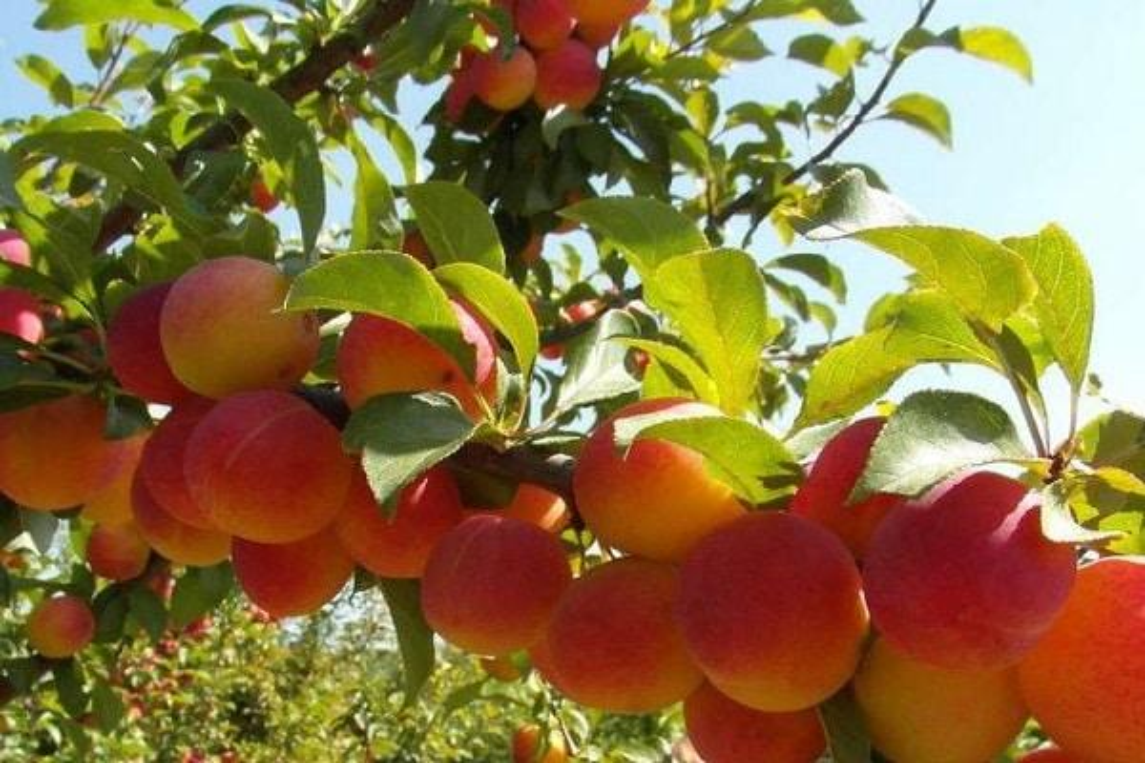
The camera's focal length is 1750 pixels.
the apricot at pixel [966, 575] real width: 3.9 cm
